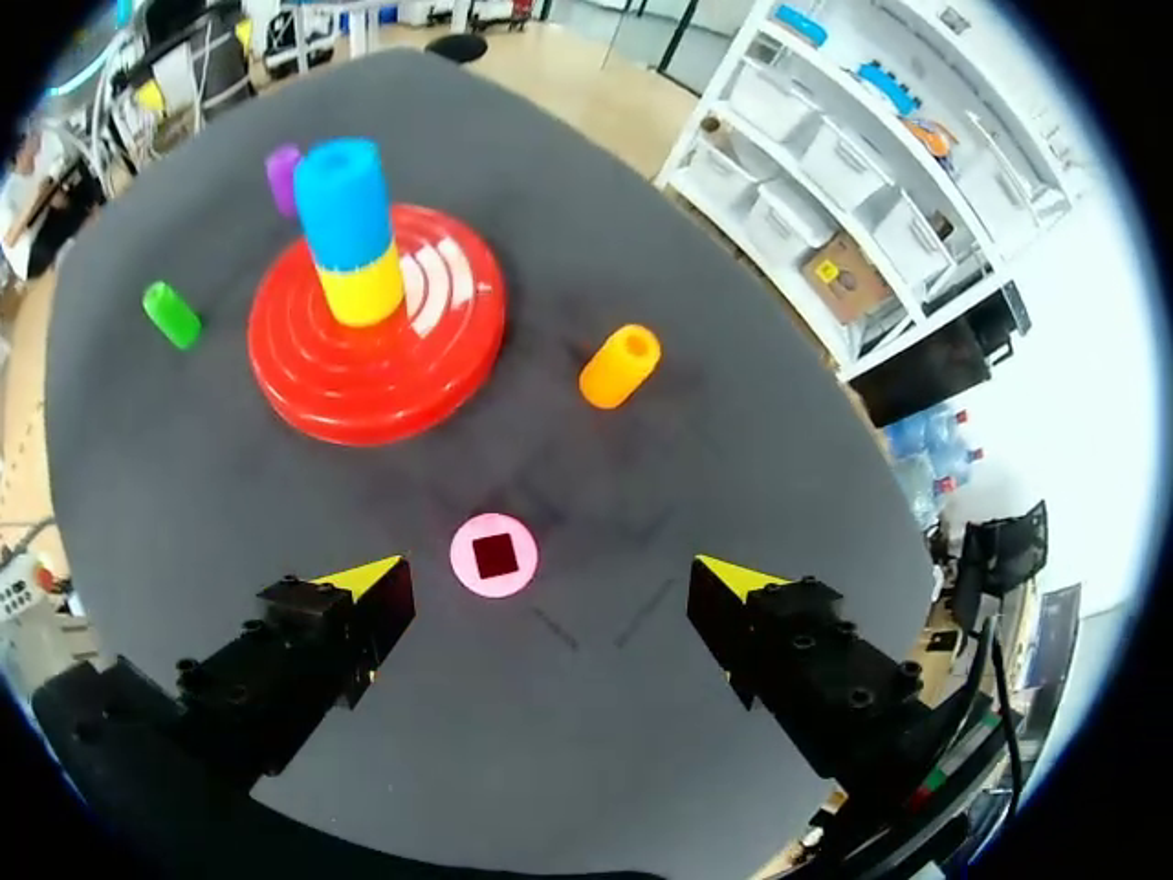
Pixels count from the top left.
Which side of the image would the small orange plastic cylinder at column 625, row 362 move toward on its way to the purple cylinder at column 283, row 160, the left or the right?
left
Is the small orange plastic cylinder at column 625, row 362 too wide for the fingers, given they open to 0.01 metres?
yes
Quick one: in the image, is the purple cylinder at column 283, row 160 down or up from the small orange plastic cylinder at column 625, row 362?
up
